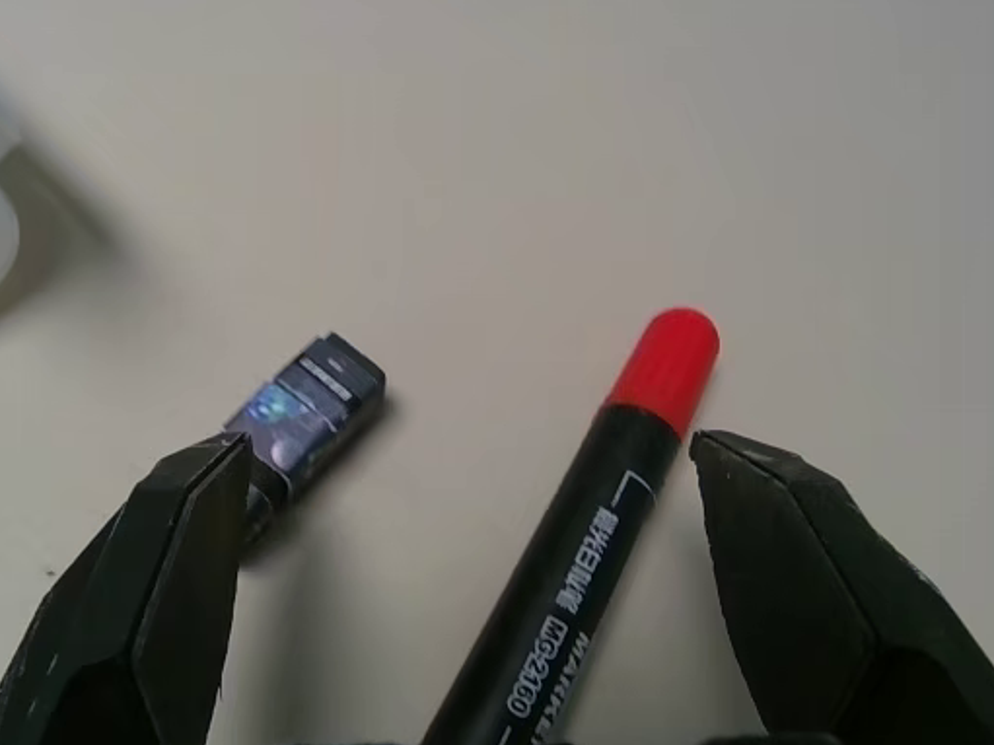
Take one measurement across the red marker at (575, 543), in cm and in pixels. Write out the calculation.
Physical span: about 1.7 cm
Opposite edges: (539, 524), (623, 569)
Span in the image = sqrt((623 - 539)^2 + (569 - 524)^2) = 95 px
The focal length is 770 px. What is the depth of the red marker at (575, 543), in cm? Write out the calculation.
Distance from the camera = focal length * physical span / span in the image = 770 * 1.7 / 95 = 13.8 cm
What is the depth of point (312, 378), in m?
0.149
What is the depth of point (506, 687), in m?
0.128
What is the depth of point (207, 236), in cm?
16.9
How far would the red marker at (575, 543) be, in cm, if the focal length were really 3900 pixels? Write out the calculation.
Distance from the camera = focal length * physical span / span in the image = 3900 * 1.7 / 95 = 69.8 cm
